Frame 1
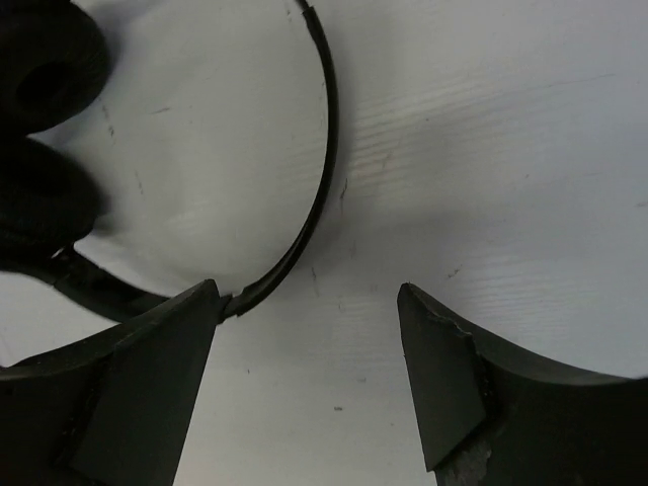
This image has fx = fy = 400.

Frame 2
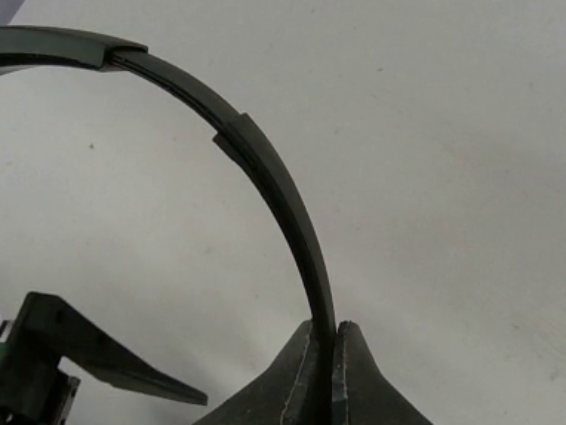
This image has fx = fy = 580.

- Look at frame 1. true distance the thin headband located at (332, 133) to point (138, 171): 10 cm
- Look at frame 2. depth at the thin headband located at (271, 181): 12 cm
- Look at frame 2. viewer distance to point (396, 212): 44 cm
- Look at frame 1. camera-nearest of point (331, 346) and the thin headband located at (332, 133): the thin headband located at (332, 133)
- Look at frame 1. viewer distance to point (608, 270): 16 cm
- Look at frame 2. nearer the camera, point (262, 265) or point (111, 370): point (111, 370)
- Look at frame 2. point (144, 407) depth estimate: 50 cm
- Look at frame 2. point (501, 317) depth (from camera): 38 cm
